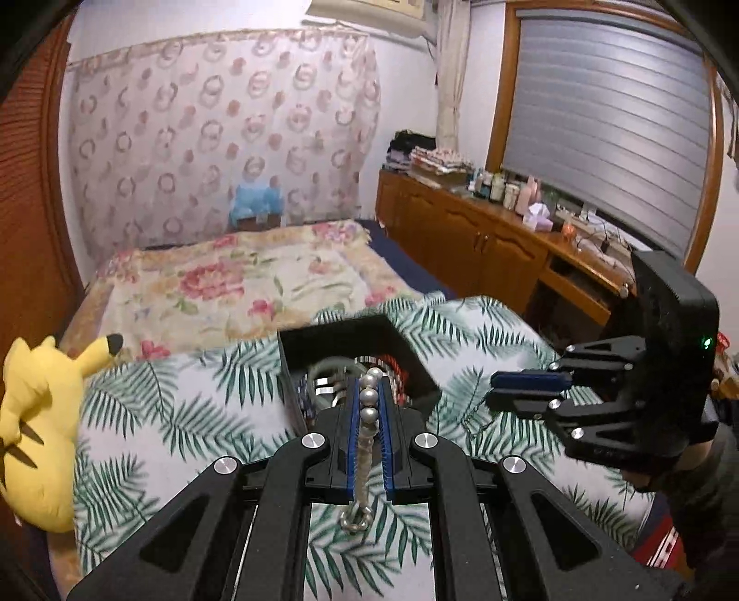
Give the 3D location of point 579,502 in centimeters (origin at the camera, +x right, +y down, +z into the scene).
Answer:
(23.3, 20.8, 19.7)

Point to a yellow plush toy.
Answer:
[37,416]

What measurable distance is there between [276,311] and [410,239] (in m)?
1.384

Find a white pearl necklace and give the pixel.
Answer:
[368, 396]

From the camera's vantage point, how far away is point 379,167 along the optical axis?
208.9cm

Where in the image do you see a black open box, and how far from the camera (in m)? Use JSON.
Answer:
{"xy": [323, 338], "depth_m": 0.312}

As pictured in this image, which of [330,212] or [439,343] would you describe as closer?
[439,343]

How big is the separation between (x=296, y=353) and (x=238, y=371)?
0.076 m

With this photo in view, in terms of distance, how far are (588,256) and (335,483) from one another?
4.882ft

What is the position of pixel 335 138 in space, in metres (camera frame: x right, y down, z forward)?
(-0.248, -1.272, 1.763)

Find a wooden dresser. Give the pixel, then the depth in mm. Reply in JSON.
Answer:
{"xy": [485, 250], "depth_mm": 1410}

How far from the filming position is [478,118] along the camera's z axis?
5.186 ft

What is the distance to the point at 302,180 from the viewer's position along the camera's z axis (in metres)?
1.861

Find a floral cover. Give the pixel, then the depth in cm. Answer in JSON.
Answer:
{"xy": [240, 282], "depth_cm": 96.3}

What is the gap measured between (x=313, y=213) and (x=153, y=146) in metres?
1.325

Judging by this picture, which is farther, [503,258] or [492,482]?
[503,258]

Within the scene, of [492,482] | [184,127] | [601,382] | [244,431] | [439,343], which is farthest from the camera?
[184,127]

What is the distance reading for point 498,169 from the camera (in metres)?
1.646

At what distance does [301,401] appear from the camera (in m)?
0.271

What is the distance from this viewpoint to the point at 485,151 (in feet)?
5.388

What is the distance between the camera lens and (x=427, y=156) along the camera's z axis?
5.262 ft

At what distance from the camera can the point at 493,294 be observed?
4.699 feet
